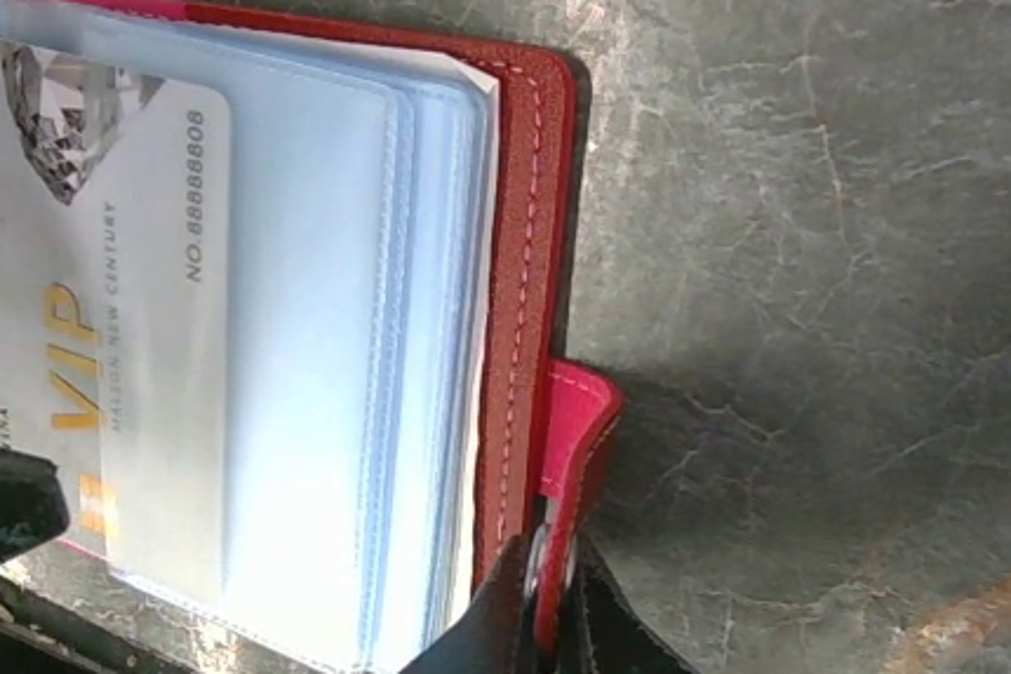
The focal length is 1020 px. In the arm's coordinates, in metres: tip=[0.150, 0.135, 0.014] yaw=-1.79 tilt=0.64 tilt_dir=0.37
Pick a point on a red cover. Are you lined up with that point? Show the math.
Red cover: at (534, 76)
Where the gripper would land, going straight down: (571, 535)
Offset right in the image ≈ -0.004 m
Offset up in the image ≈ 0.067 m
Image right, in the arm's axes = (cos(yaw), sin(yaw)) = (cos(-1.79), sin(-1.79)) = (-0.217, -0.976)
Image up, in the arm's axes = (-sin(yaw), cos(yaw)) = (0.976, -0.217)
Move = offset right × image right + offset up × image up = -0.004 × (-0.217, -0.976) + 0.067 × (0.976, -0.217) = (0.066, -0.011) m
New position = tip + move = (0.150, 0.135) + (0.066, -0.011) = (0.216, 0.124) m
Length of the move = √(0.066² + (-0.011)²) = 0.067 m
Lined up (within 0.02 m)? 0.067 ≥ 0.02, so no
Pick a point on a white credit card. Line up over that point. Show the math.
White credit card: at (92, 142)
Where the gripper would land, going straight down: (571, 535)
Offset right in the image ≈ -0.070 m
Offset up in the image ≈ 0.057 m
Image right, in the arm's axes = (cos(yaw), sin(yaw)) = (cos(-1.79), sin(-1.79)) = (-0.217, -0.976)
Image up, in the arm's axes = (-sin(yaw), cos(yaw)) = (0.976, -0.217)
Move = offset right × image right + offset up × image up = -0.070 × (-0.217, -0.976) + 0.057 × (0.976, -0.217) = (0.071, 0.056) m
New position = tip + move = (0.150, 0.135) + (0.071, 0.056) = (0.221, 0.191) m
Length of the move = √(0.071² + 0.056²) = 0.090 m
Lined up before moving (within 0.02 m)? 0.090 ≥ 0.02, so no
